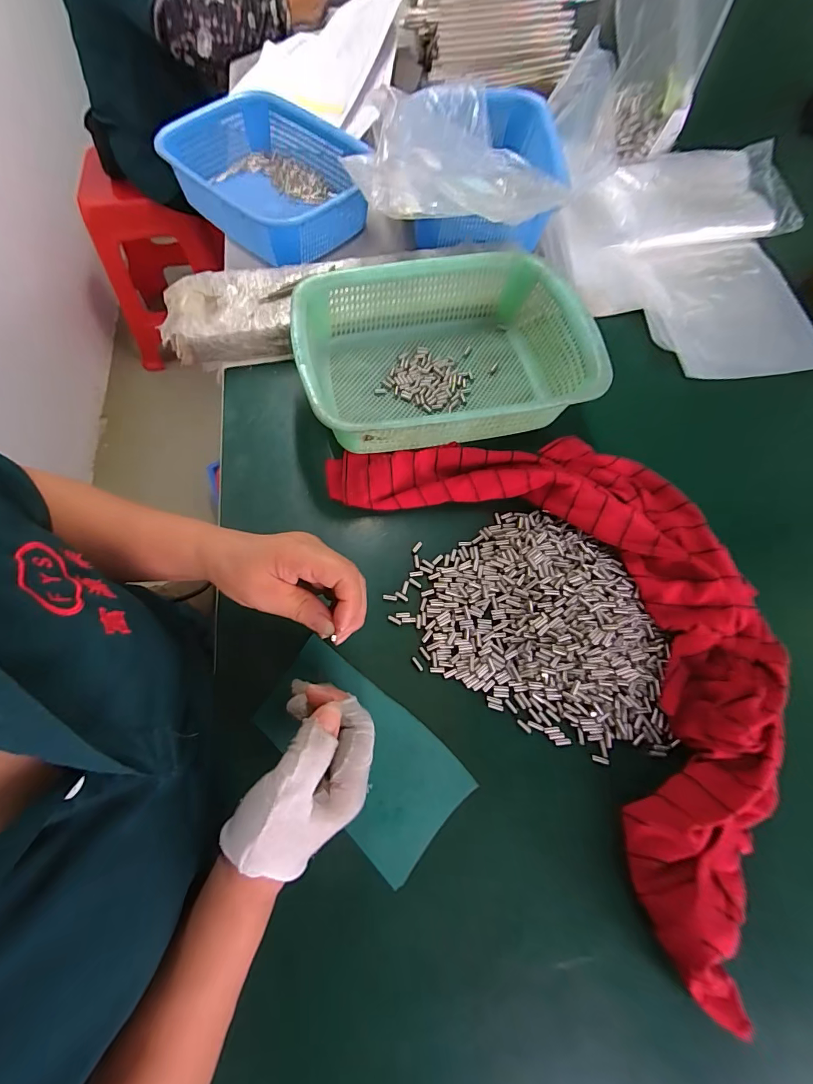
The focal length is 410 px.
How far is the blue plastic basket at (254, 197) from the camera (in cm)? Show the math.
Opposite edges: (155, 149), (368, 149)
Actual size ≈ 30.6 cm
Size in pixels = 368 - 155 = 213 px
Depth = focal length * actual size / size in pixels = 410 * 30.6 / 213 = 58.9 cm
